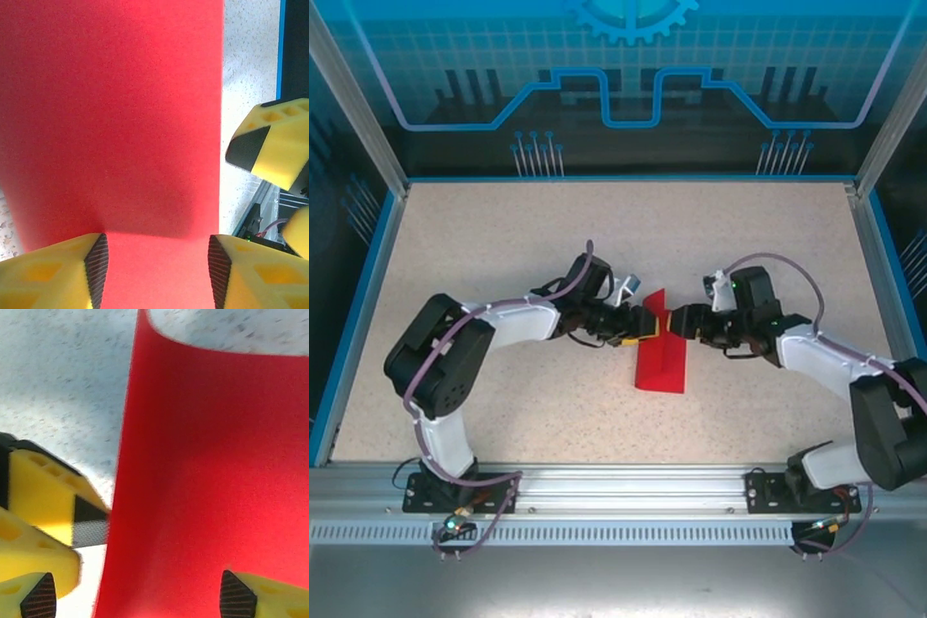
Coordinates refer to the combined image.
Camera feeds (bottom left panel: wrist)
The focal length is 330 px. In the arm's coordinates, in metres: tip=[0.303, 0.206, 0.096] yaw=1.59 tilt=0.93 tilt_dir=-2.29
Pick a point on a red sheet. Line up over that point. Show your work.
Red sheet: at (241, 471)
Going straight down, the gripper lands at: (269, 553)
Offset right in the picture ≈ -0.011 m
Offset up in the picture ≈ 0.039 m
Picture right, in the arm's axes = (cos(yaw), sin(yaw)) = (cos(1.59), sin(1.59)) = (-0.019, 1.000)
Picture up, in the arm's axes = (-sin(yaw), cos(yaw)) = (-1.000, -0.019)
Move = offset right × picture right + offset up × picture up = -0.011 × (-0.019, 1.000) + 0.039 × (-1.000, -0.019) = (-0.039, -0.012) m
Target = tip + move = (0.303, 0.206) + (-0.039, -0.012) = (0.264, 0.194) m
Distance to move = √((-0.039)² + (-0.012)²) = 0.041 m
Lined up to begin with (within 0.02 m)? 0.041 ≥ 0.02, so no
